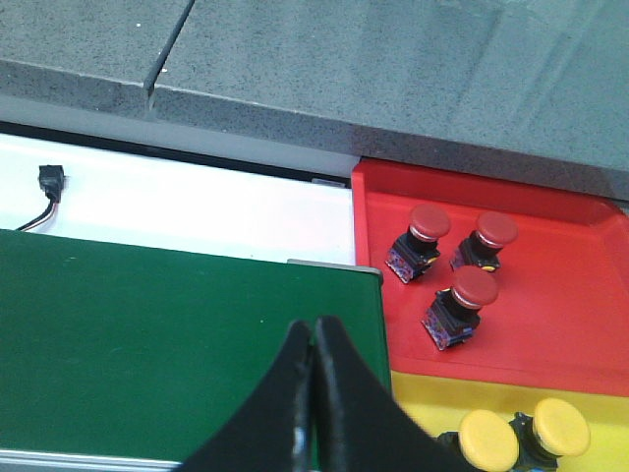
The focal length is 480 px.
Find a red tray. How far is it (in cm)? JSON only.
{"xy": [553, 331], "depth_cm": 46.7}
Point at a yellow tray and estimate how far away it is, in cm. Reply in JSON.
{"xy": [435, 402], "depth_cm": 39.2}
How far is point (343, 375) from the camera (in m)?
0.086
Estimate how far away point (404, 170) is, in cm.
52.9
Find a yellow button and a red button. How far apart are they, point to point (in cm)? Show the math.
Yellow button: at (487, 440), depth ≈ 30.4 cm
Red button: at (428, 220), depth ≈ 42.9 cm
Gap in the image plane ≈ 13.8 cm
Depth gap = 42.9 − 30.4 = 12.5 cm
Distance = √(gap in the image plane² + depth gap²) = √(13.8² + 12.5²) = 18.6 cm
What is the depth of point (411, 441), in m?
0.066
